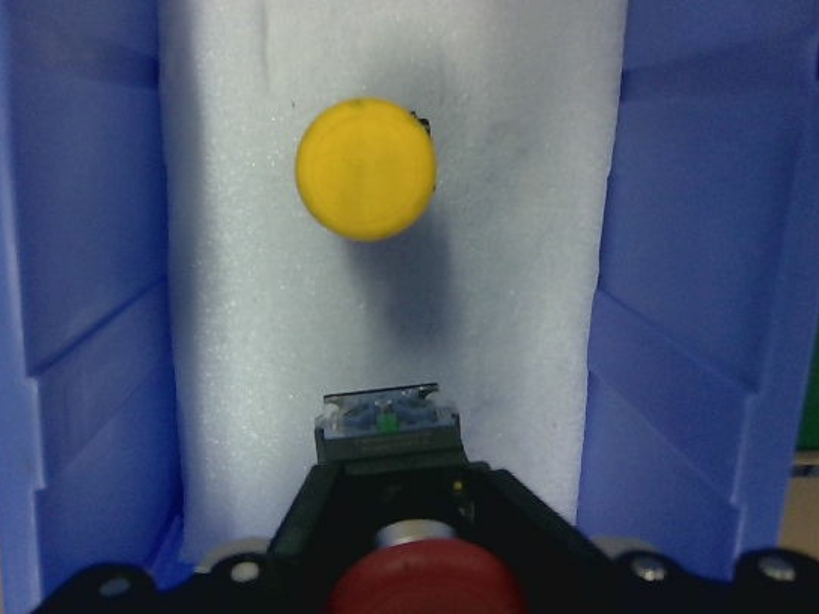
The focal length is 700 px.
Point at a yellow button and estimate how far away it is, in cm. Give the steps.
Location: (366, 154)
Endpoints: (366, 98), (366, 240)
Size in pixels = 240 - 98 = 142 px
Real size ≈ 3.8 cm
Depth = focal length × real size / size in pixels = 700 × 3.8 / 142 = 18.7 cm
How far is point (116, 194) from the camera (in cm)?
22.5
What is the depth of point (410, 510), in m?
0.150
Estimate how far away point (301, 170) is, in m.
0.188
